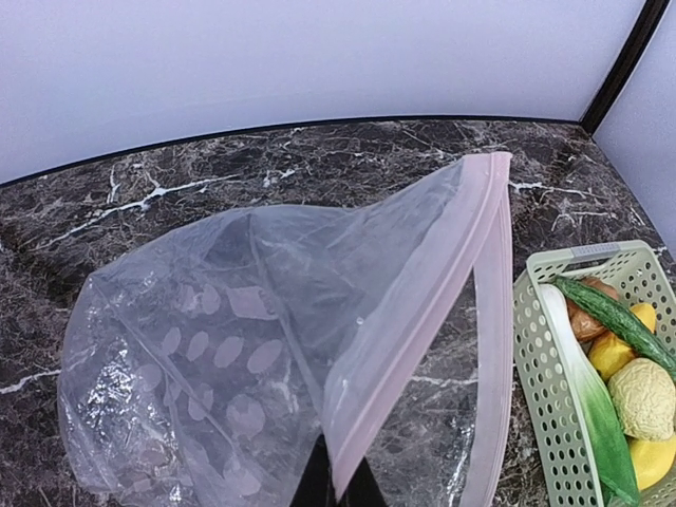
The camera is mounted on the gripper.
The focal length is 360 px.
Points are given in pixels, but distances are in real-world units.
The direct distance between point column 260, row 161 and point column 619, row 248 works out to seventeen inches.
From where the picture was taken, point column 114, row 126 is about seventeen inches away.
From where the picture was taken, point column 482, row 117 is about twenty-one inches away.
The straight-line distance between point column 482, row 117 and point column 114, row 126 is twenty-two inches.
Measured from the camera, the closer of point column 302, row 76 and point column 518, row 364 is point column 518, row 364.
